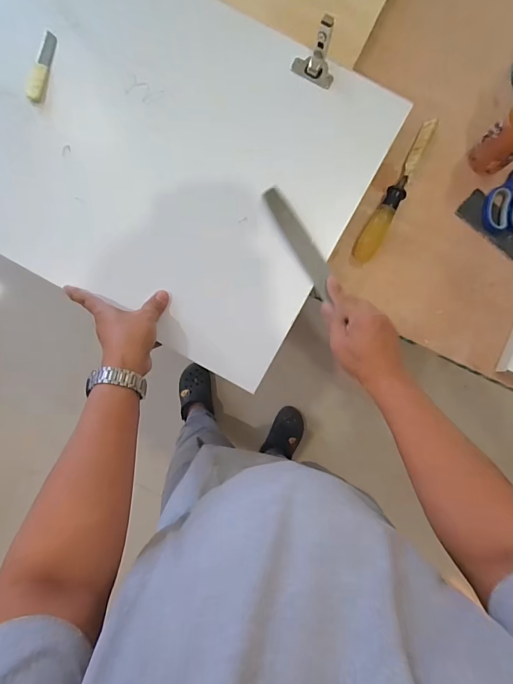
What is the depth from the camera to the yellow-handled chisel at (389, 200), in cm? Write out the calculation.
Edges: (436, 120), (356, 263)
Real size across the view ≈ 23.9 cm
Size in pixels = √((436 - 356)² + (263 - 120)²) = 164 px
Focal length ≈ 370 px
Depth = focal length · real size / size in pixels = 370 · 23.9 / 164 = 53.9 cm
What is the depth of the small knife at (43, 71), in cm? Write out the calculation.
Edges: (50, 31), (32, 103)
Real size across the view ≈ 10.2 cm
Size in pixels = √((50 - 32)² + (103 - 31)²) = 74 px
Depth = focal length · real size / size in pixels = 370 · 10.2 / 74 = 51.0 cm
